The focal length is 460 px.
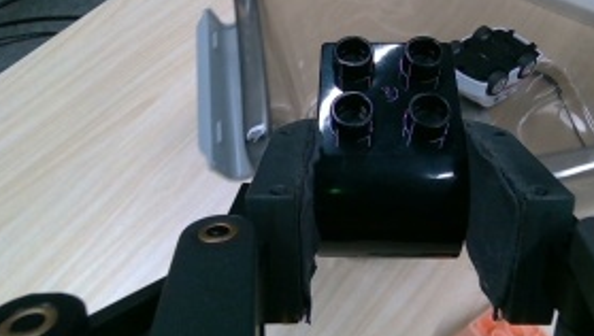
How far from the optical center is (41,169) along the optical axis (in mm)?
330

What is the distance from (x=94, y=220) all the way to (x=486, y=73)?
0.851 feet

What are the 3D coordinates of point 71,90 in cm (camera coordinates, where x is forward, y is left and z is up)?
(36.0, 16.6, 5.9)

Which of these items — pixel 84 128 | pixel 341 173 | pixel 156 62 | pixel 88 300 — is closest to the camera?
pixel 341 173

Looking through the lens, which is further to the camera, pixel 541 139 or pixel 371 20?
pixel 371 20

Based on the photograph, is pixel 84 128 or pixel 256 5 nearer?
pixel 256 5

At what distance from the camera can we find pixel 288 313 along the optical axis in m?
0.083

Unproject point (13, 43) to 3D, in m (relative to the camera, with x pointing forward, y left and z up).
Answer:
(1.291, 0.746, 0.334)

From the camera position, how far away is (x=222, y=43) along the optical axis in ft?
0.735

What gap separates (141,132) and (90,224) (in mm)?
69

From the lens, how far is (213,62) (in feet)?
0.704

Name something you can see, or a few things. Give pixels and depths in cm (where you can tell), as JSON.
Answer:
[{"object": "clear plastic tub", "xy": [260, 30]}, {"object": "black four-stud brick", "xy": [388, 137], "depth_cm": 10.1}]

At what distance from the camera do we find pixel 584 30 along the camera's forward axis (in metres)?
0.333

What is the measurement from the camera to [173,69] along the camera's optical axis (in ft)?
1.177

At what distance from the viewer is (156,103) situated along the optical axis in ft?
1.133

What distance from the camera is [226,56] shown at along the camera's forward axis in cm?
21.9

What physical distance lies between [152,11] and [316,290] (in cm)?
26.9

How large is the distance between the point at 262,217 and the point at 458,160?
4.4 cm
